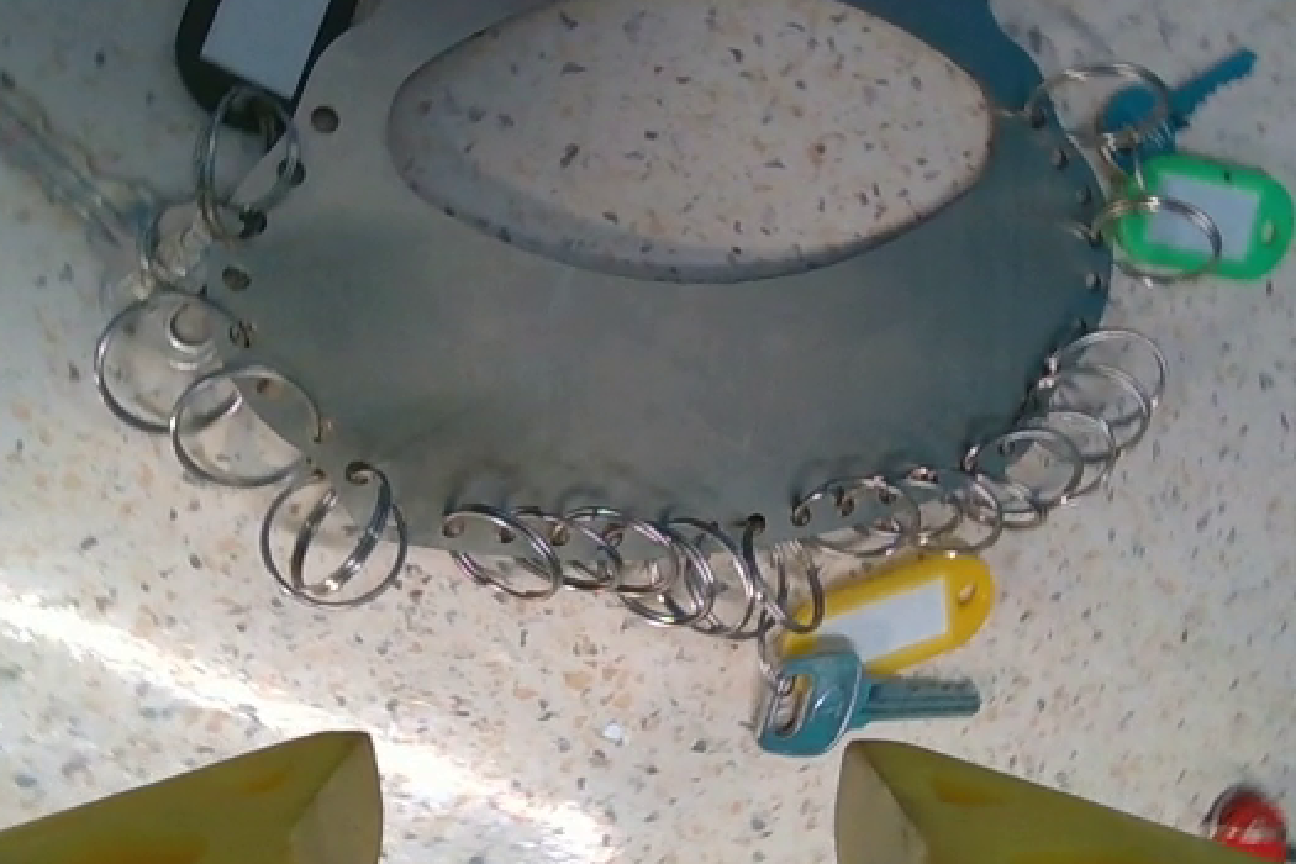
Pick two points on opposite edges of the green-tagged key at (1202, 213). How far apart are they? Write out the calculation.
Physical size ≈ 2.3 cm
Edge pixels: (1202, 159), (1202, 270)
Apparent size = 270 - 159 = 111 px
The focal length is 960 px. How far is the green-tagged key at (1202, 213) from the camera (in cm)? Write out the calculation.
Depth = focal length * physical size / apparent size = 960 * 2.3 / 111 = 19.9 cm
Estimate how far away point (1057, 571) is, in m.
0.209
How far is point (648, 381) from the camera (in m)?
0.175
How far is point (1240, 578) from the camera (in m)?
0.224
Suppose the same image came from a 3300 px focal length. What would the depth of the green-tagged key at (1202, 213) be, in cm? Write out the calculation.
Depth = focal length * physical size / apparent size = 3300 * 2.3 / 111 = 68.4 cm
